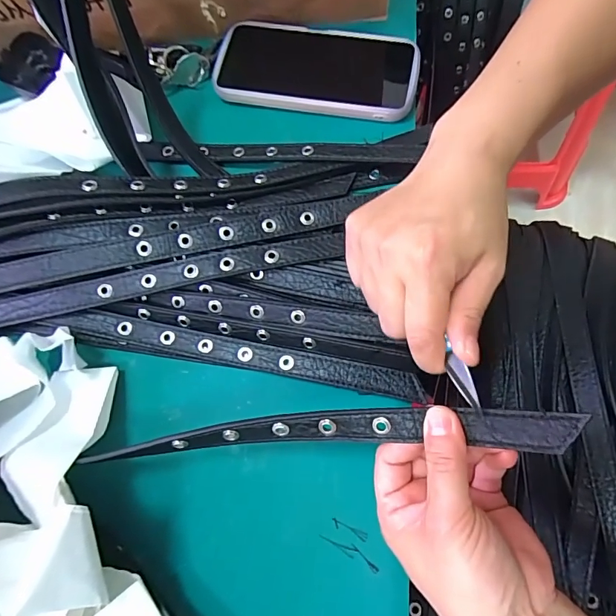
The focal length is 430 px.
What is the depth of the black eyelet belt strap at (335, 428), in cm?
22.8
